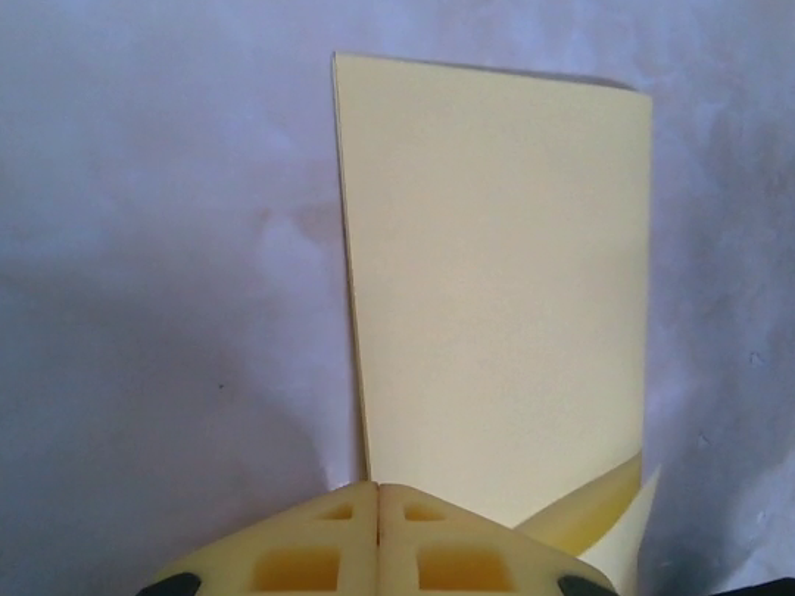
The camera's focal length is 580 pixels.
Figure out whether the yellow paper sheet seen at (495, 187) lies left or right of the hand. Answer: The yellow paper sheet seen at (495, 187)? right.
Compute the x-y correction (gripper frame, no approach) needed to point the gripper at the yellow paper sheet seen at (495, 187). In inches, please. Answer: It's 0.9 in to the right and 1.6 in up in the gripper's frame.
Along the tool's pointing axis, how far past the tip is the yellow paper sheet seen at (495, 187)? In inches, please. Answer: Still 1.9 in.
